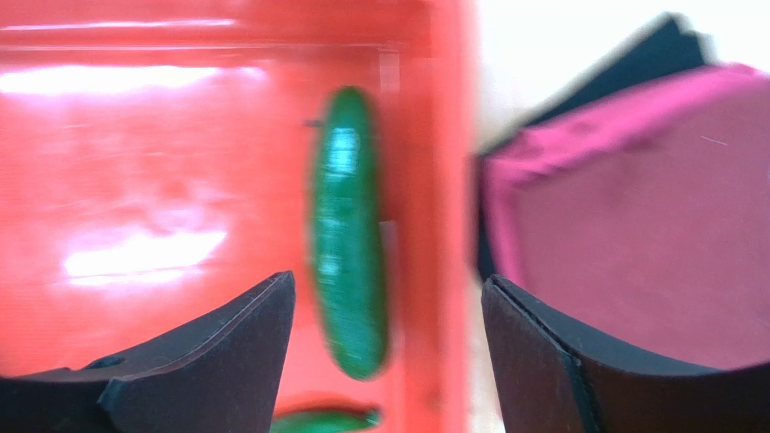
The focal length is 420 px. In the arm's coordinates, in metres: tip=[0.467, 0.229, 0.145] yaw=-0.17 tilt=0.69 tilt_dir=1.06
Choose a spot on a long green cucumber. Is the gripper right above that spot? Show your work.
Long green cucumber: pixel (348, 231)
Going straight down, the gripper lands at: (348, 232)
Error right in the picture: about 0.000 m
Error up in the picture: about 0.001 m
Picture right, in the arm's axes = (cos(yaw), sin(yaw)) = (cos(-0.17), sin(-0.17)) = (0.986, -0.169)
Picture up, in the arm's axes = (-sin(yaw), cos(yaw)) = (0.169, 0.986)
Move = error right * picture right + error up * picture up = 0.000 * (0.986, -0.169) + 0.001 * (0.169, 0.986) = (0.000, 0.001) m
New position = tip + move = (0.467, 0.229) + (0.000, 0.001) = (0.467, 0.230) m
Distance to move = sqrt(0.000^2 + 0.001^2) = 0.001 m
Lined up (within 0.02 m)? 0.001 < 0.02, so yes
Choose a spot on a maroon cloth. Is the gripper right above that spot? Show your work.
Maroon cloth: pixel (650, 251)
Going straight down, the gripper lands at: (348, 232)
Error right in the picture: about 0.196 m
Error up in the picture: about -0.025 m
Picture right, in the arm's axes = (cos(yaw), sin(yaw)) = (cos(-0.17), sin(-0.17)) = (0.986, -0.169)
Picture up, in the arm's axes = (-sin(yaw), cos(yaw)) = (0.169, 0.986)
Move = error right * picture right + error up * picture up = 0.196 * (0.986, -0.169) + (-0.025) * (0.169, 0.986) = (0.189, -0.058) m
New position = tip + move = (0.467, 0.229) + (0.189, -0.058) = (0.656, 0.171) m
Distance to move = sqrt(0.189^2 + (-0.058)^2) = 0.198 m
Lined up (within 0.02 m)? 0.198 >= 0.02, so no
